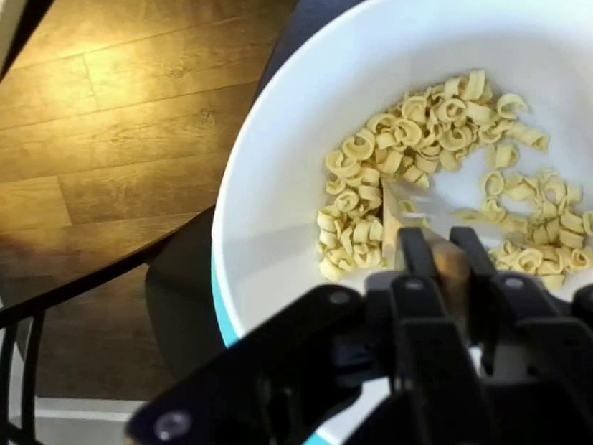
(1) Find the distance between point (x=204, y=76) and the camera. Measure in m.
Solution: 1.385 m
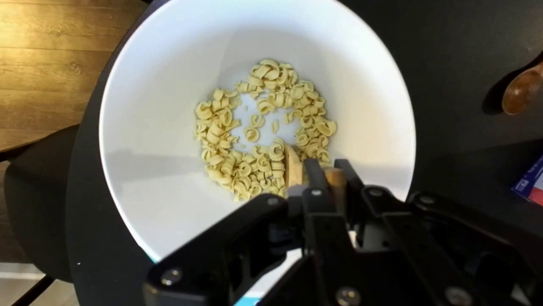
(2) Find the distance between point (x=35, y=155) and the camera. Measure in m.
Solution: 0.782 m
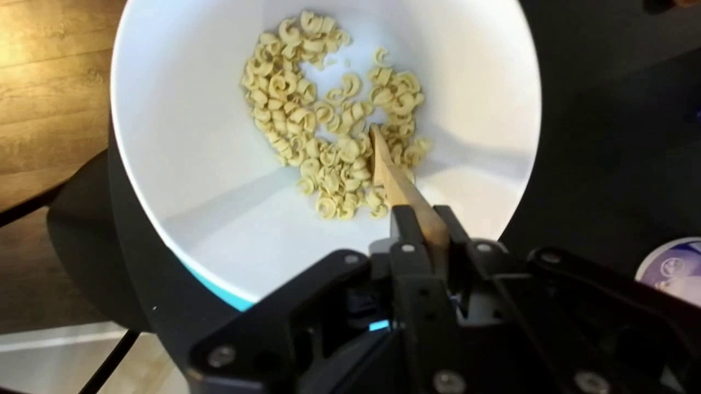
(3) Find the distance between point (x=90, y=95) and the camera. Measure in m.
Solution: 1.226 m
